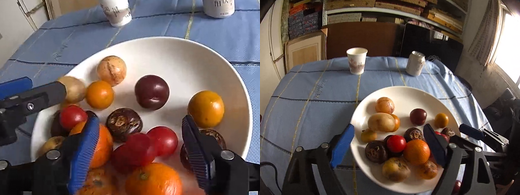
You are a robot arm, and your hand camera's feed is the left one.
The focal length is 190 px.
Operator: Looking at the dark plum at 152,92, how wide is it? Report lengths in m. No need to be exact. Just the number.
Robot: 0.04
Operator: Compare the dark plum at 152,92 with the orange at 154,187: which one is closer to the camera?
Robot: orange
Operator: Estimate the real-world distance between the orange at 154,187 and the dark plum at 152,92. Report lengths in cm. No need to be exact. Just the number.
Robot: 10
